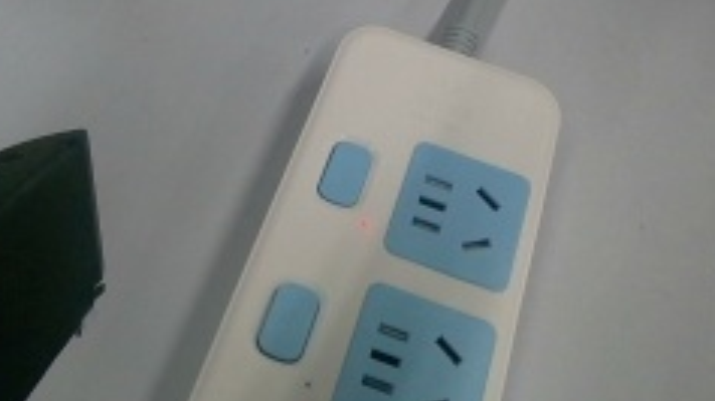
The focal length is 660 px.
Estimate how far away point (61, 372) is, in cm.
17.9
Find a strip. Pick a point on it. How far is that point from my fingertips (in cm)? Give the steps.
Where the fingertips would meet: pixel (409, 152), depth: about 11.4 cm
Strip: pixel (390, 257), depth: about 17.2 cm
Forward = object depth - fingertip depth = 17.2 - 11.4 = 5.8 cm
Right of the fingertips: about 0.0 cm
Down from the fingertips: about 3.2 cm
Straight-line distance = sqrt(forward^2 + right^2 + down^2) = sqrt(5.8^2 + 0.0^2 + 3.2^2) = 6.6 cm
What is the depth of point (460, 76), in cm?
19.9
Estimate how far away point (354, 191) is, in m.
0.179
